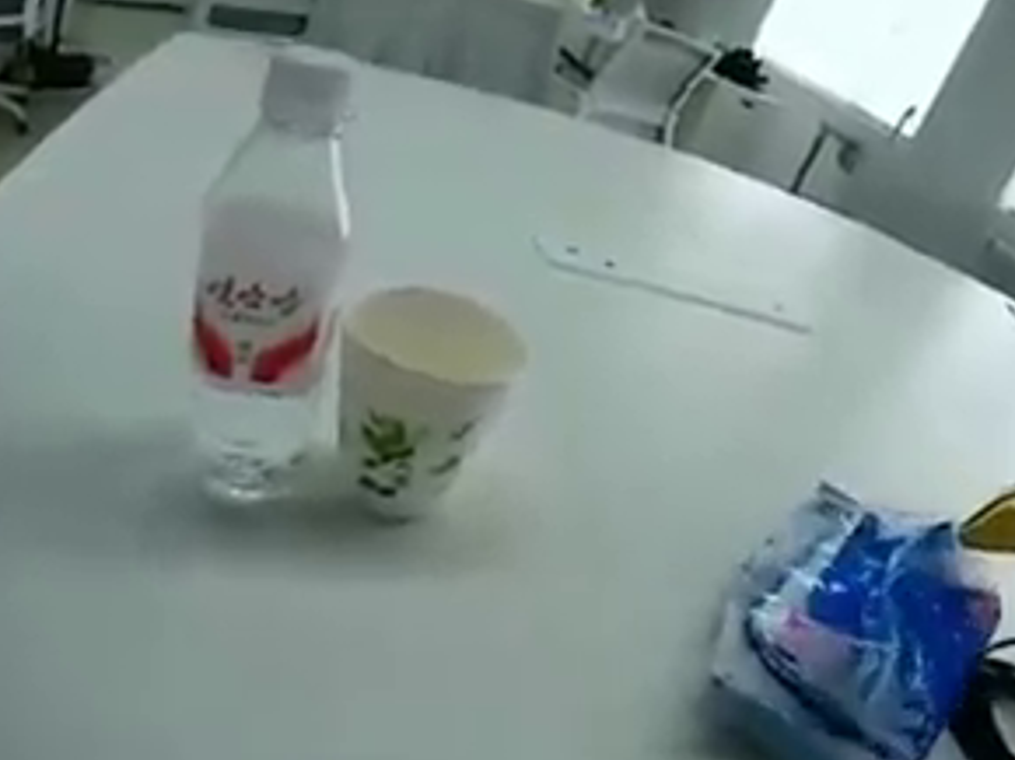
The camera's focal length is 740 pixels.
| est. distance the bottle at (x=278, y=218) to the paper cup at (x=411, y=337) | 3.8 inches |
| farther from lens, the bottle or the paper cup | the paper cup |
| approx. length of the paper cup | 3.6 inches |
